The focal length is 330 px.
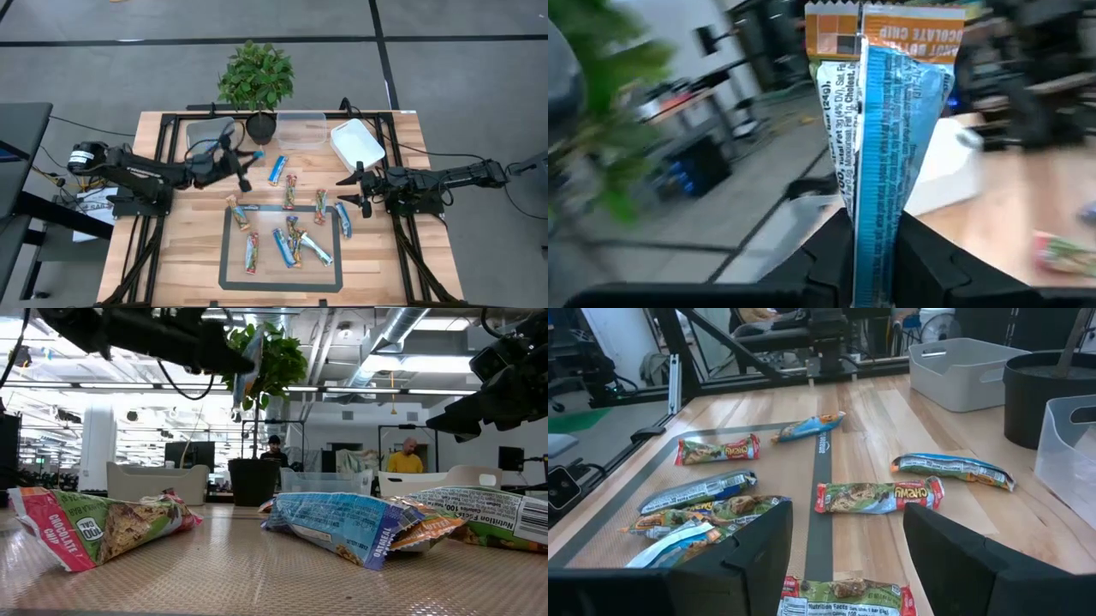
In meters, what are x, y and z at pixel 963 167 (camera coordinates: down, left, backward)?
(0.018, -0.200, -0.452)

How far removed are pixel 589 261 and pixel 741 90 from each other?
2.86 meters

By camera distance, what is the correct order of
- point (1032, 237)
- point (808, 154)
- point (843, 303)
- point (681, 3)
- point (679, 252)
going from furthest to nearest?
1. point (681, 3)
2. point (808, 154)
3. point (679, 252)
4. point (1032, 237)
5. point (843, 303)

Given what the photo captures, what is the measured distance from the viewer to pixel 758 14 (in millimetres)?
4725

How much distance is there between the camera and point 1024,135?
521 mm

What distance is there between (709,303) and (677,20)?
5161 mm

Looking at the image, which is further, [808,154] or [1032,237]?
[808,154]

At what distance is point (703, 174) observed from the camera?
3.40m

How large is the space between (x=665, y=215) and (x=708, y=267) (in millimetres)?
1353

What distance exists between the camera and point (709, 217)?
2.76 m

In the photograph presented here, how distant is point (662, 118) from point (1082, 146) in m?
3.99

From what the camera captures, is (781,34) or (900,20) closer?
(900,20)

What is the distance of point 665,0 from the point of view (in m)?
4.41

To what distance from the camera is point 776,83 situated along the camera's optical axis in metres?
5.14

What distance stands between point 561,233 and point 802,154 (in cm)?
270.7

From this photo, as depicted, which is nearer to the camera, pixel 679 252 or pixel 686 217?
pixel 679 252

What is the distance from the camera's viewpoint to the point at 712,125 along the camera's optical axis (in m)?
3.97

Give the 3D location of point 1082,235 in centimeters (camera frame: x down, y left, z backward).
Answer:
(8.9, -28.7, -34.2)

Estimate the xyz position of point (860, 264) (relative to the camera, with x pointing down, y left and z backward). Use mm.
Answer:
(29, -10, -84)

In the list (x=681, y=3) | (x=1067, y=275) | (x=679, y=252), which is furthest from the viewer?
(x=681, y=3)

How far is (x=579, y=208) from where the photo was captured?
370.8 centimetres

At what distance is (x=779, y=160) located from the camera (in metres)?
3.45

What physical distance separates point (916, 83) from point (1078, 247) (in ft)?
1.13
